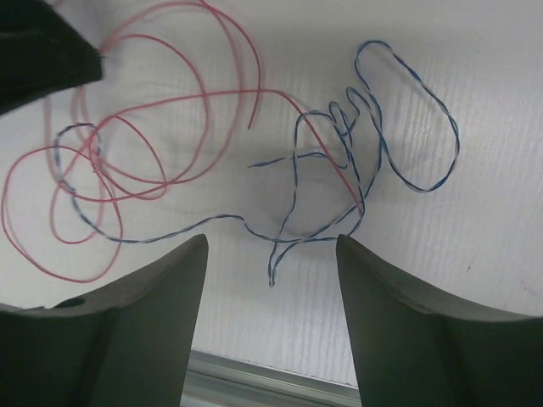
**Point column 75, row 265 and point column 192, row 282: which of them is farther from the lens?**
point column 75, row 265

**Point column 17, row 242 and point column 411, row 350: which of them is farther from the lens?**
point column 17, row 242

**Point column 261, row 209 and point column 465, row 154: which of them is farther from the lens?**
point column 261, row 209

**Camera-to-point column 38, row 249 range? Roughly is fine.**
approximately 9 inches

**Calculate the distance from point column 75, row 265 to point column 411, row 350. Roughly is fine.**
approximately 9 inches

**How far would I have to move to get from point column 38, row 249 to point column 261, row 209 in a straight line? Roughly is fine.**
approximately 6 inches

